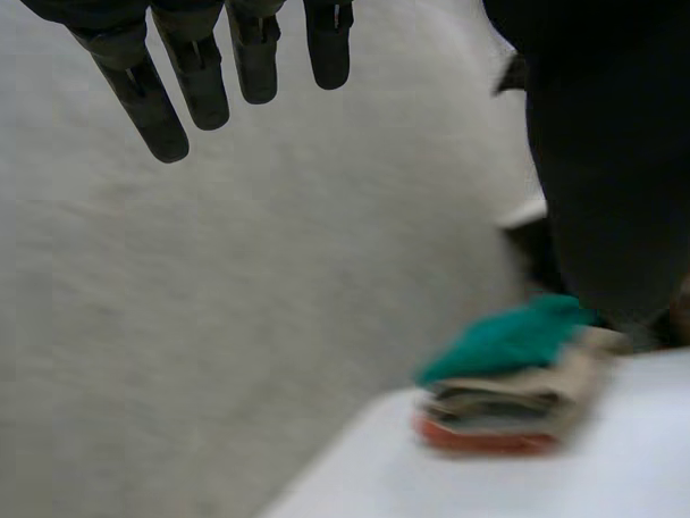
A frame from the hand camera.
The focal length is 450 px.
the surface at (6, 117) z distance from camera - 61.6 cm
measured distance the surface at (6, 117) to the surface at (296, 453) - 69.0 cm
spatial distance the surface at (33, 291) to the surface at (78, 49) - 41.1 cm
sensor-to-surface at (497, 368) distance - 56.8 cm
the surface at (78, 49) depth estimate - 72.0 cm
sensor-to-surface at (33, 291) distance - 57.8 cm
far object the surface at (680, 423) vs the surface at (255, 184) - the surface at (255, 184)
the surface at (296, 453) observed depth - 78.9 cm
